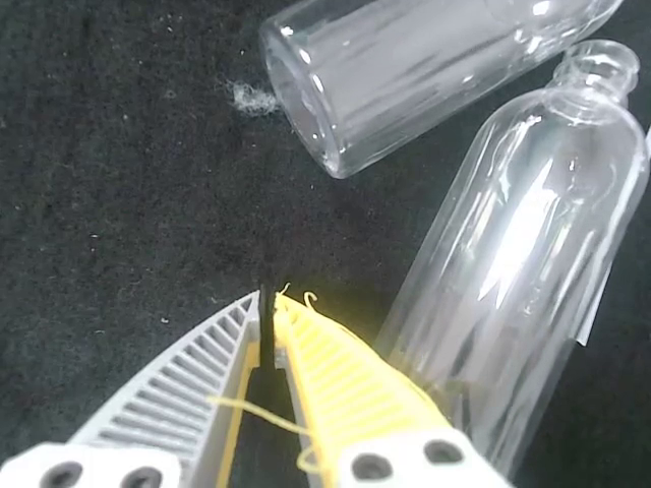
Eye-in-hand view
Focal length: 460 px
* **the point at (439, 183) depth (from camera):** 146 mm
* **estimated depth of the point at (298, 138):** 145 mm
* **distance camera to the point at (541, 434):** 147 mm
* **the point at (71, 290) camera range:** 142 mm
* **the point at (397, 249) camera depth:** 145 mm
* **distance camera to the point at (466, 134):** 147 mm
